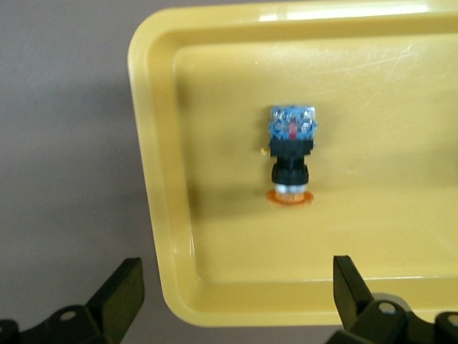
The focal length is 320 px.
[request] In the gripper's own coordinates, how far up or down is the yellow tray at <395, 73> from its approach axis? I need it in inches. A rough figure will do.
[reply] 4 up
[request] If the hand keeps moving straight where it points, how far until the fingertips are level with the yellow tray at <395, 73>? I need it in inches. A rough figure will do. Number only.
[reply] 4
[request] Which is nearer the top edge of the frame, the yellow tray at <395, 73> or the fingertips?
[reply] The yellow tray at <395, 73>
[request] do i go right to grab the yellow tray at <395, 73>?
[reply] Yes
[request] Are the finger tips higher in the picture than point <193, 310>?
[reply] Yes
